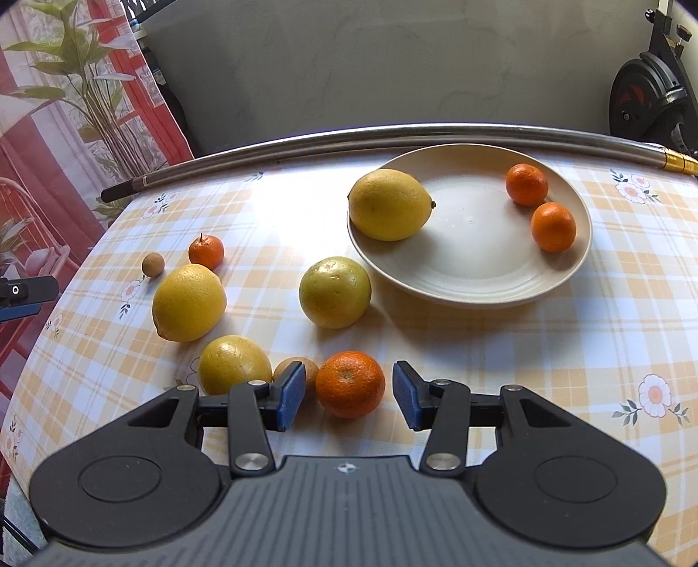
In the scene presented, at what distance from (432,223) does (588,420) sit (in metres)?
0.190

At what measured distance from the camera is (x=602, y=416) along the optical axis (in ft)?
0.439

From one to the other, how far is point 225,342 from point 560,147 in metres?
0.387

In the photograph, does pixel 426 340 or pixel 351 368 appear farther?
pixel 426 340

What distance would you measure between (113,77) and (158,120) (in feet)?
0.695

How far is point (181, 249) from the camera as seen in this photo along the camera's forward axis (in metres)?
0.330

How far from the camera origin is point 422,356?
192 millimetres

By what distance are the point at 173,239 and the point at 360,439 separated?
1.038 feet

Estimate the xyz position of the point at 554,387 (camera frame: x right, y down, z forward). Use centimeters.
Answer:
(12.2, 5.8, 15.6)

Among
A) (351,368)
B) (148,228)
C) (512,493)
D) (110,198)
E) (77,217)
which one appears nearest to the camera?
(512,493)

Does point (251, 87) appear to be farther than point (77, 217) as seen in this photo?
Yes

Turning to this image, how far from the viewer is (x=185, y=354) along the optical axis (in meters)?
0.234

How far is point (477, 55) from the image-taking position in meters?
0.934

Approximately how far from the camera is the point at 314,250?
276 millimetres

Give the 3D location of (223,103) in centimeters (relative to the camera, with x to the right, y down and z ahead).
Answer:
(-59.4, -89.2, 130.7)

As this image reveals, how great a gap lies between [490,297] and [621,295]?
4.32 inches

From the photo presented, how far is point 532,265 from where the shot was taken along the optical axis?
8.21 inches

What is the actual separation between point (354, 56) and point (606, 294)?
1.287m

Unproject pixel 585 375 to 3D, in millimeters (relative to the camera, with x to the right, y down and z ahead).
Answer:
(145, 53, 153)

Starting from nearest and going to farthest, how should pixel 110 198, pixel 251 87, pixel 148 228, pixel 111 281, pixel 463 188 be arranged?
pixel 463 188 → pixel 111 281 → pixel 148 228 → pixel 110 198 → pixel 251 87

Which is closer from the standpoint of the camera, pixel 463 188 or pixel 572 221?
pixel 572 221

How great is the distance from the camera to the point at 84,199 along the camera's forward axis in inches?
24.44

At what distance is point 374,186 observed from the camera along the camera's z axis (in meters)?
0.219
